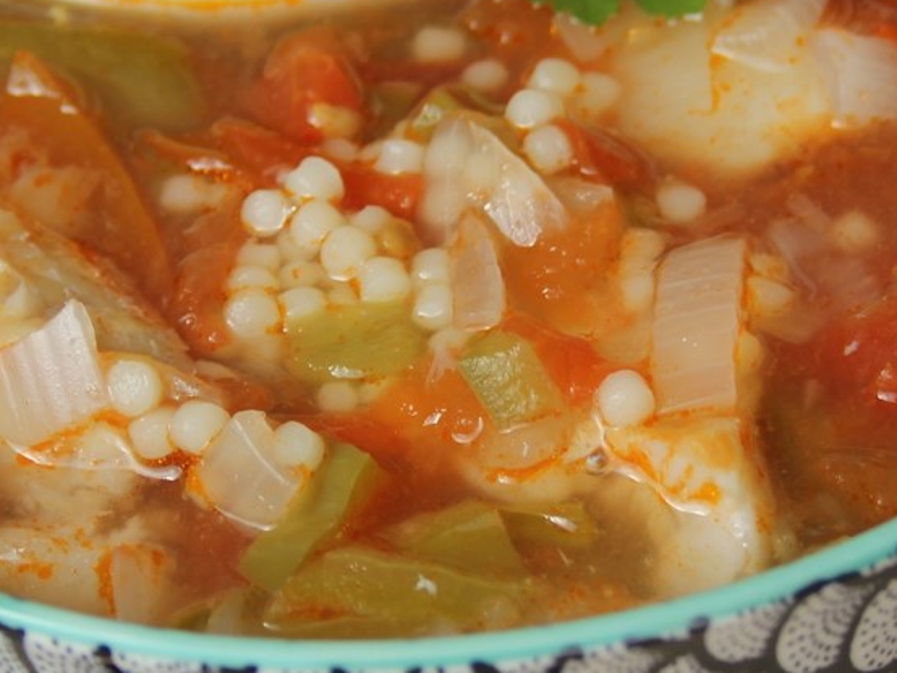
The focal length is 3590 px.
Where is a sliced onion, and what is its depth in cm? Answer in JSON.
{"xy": [698, 327], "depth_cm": 25.6}
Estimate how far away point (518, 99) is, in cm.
27.4
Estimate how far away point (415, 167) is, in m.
0.270
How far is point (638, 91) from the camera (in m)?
0.279
